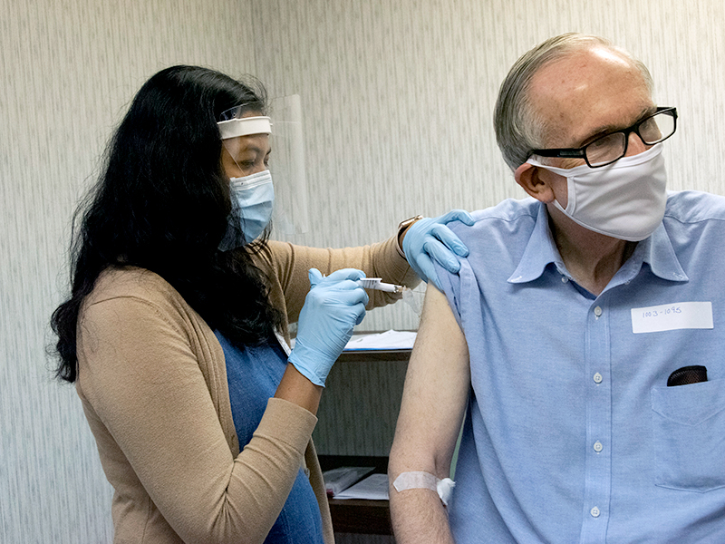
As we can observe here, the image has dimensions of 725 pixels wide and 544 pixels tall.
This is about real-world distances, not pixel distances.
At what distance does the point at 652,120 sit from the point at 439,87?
6.57 ft

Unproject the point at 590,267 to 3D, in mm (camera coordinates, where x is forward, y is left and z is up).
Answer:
(1275, -392, 9)

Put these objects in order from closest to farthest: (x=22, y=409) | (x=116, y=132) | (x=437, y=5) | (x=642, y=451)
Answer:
(x=642, y=451) < (x=116, y=132) < (x=22, y=409) < (x=437, y=5)

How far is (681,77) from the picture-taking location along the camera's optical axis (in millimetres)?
2789

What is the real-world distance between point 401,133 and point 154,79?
1928mm

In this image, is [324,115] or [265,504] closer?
[265,504]

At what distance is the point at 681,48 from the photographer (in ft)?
9.12

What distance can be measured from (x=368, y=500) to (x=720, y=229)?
5.75 feet

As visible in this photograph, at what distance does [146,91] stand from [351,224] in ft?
6.54

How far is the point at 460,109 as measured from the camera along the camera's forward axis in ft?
10.1

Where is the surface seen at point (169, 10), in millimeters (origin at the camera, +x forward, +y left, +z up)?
(2827, 728, 984)

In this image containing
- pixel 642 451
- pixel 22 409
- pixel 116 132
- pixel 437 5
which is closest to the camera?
pixel 642 451

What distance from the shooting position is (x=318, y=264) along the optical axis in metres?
1.80

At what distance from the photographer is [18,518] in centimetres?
203

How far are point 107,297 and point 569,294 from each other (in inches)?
29.4

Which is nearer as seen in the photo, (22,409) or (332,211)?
(22,409)

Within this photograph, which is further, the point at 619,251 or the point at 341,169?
the point at 341,169

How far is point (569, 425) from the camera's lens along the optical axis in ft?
3.82

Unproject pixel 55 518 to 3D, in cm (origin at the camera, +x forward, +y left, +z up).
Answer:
(216, 88, -71)

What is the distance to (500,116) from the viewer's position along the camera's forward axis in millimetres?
1315

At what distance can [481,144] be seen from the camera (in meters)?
3.07

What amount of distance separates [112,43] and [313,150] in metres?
1.07

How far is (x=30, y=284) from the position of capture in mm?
2138
